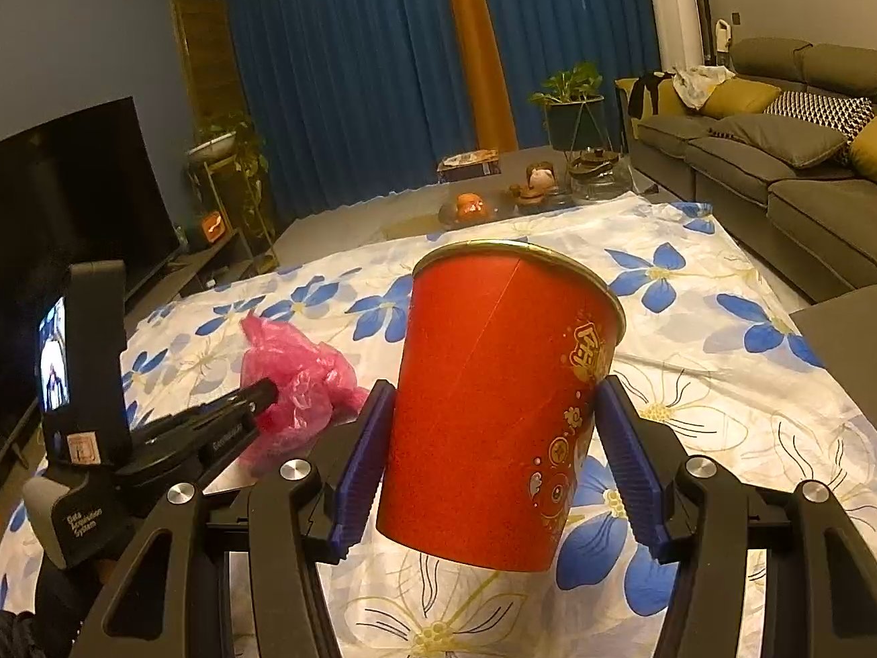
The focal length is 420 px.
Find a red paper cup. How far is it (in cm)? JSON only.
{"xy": [515, 331], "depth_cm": 9.6}
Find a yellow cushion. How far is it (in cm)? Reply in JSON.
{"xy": [739, 95], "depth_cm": 177.3}
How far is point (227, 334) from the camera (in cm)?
38.9
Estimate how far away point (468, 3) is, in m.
2.434
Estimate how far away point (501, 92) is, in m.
2.752
